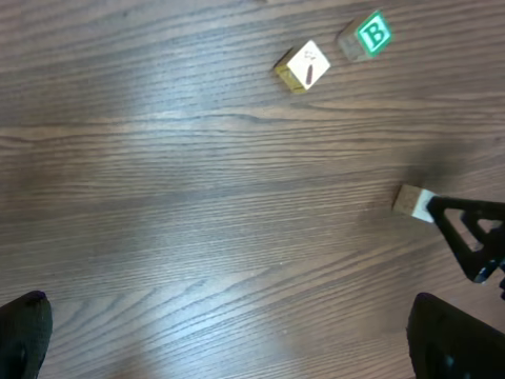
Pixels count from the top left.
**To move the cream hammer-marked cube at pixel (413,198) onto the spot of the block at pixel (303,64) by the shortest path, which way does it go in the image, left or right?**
Left

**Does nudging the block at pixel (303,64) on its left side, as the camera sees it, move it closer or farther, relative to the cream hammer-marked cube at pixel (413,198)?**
Closer

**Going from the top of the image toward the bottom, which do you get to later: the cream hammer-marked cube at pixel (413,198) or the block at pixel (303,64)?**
The cream hammer-marked cube

